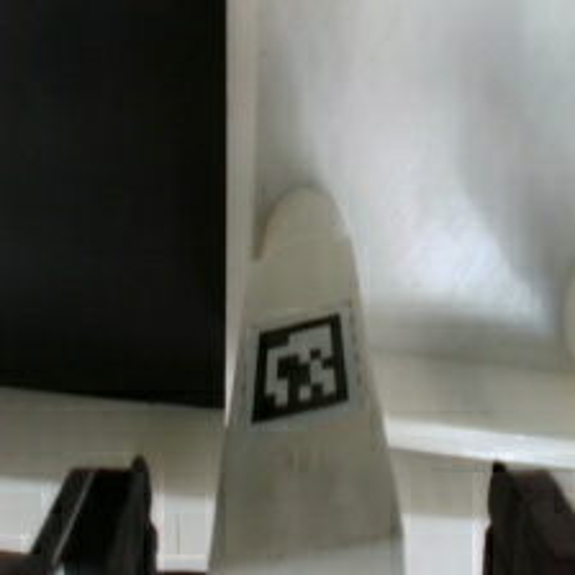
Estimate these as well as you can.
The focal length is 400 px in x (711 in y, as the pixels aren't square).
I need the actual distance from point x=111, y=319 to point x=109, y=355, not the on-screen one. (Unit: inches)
About 0.4 inches
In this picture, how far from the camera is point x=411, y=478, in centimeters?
About 14.9 centimeters
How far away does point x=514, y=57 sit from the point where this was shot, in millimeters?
About 131 millimeters
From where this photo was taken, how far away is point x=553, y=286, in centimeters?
About 15.0 centimeters
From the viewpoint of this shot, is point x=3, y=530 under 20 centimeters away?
Yes
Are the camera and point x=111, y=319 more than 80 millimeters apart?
Yes
